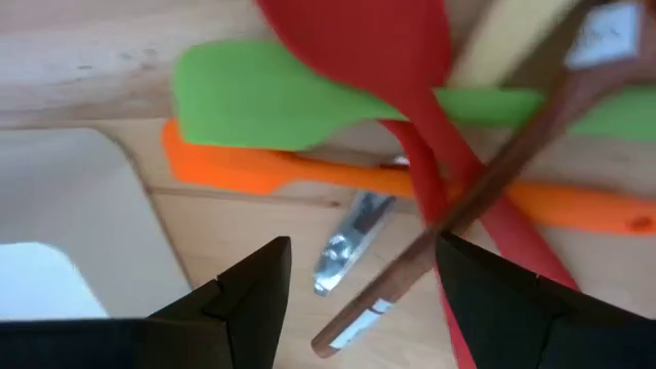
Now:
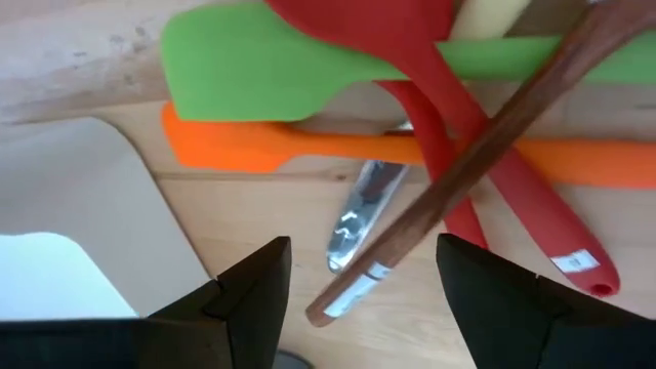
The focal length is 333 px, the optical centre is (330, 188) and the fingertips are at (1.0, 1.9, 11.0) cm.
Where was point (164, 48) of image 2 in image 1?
[177, 73]
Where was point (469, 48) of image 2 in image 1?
[465, 96]
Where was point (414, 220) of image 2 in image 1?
[414, 258]
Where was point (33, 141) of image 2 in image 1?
[30, 149]
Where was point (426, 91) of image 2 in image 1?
[424, 133]
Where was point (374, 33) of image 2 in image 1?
[379, 78]
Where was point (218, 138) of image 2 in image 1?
[218, 158]
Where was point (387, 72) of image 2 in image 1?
[388, 112]
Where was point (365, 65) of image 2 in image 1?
[367, 104]
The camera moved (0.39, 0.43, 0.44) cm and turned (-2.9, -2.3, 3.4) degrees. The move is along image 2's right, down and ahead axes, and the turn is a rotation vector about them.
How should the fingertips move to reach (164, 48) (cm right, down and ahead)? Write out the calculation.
In image 1: (177, 73)
Lens distortion: small
Corrected for the turn = (177, 73) rotated by (2.9, 2.3, -3.4) degrees = (183, 65)
Shift in x = 183 - 164 = 19 px
Pixels from centre = 183 - 330 = -147 px
Depth = (focal length * move right - pixels from centre * move ahead) / shift = (333 * 0.39 - (-147) * 0.44) / 19 = (129.87 - (-64.68)) / 19 = 194.55 / 19 = 10.2 cm
Right of the camera = (x - centre x) * depth / focal length = (164 - 330) * 10.2 / 333 = -5.1 cm
Down from the camera = (y - centre y) * depth / focal length = (48 - 188) * 10.2 / 333 = -4.3 cm
Offset = (right, down, depth) - fingertips = (-5.1, -4.3, 10.2) - (1.0, 1.9, 11.0) = (-6.1, -6.2, -0.8) cm
Between the fingers? no
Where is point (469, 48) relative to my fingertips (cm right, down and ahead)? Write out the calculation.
In image 1: (465, 96)
Lens distortion: small
Corrected for the turn = (465, 96) rotated by (2.9, 2.3, -3.4) degrees = (477, 67)
Shift in y = 67 - 48 = 19 px
Pixels from centre = 67 - 188 = -121 px
Depth = (focal length * move down - pixels from centre * move ahead) / shift = (333 * 0.43 - (-121) * 0.44) / 19 = (143.19 - (-53.24)) / 19 = 196.43 / 19 = 10.3 cm
Right of the camera = (x - centre x) * depth / focal length = (469 - 330) * 10.3 / 333 = 4.3 cm
Down from the camera = (y - centre y) * depth / focal length = (48 - 188) * 10.3 / 333 = -4.3 cm
Offset = (right, down, depth) - fingertips = (4.3, -4.3, 10.3) - (1.0, 1.9, 11.0) = (3.3, -6.2, -0.7) cm
Between the fingers? no
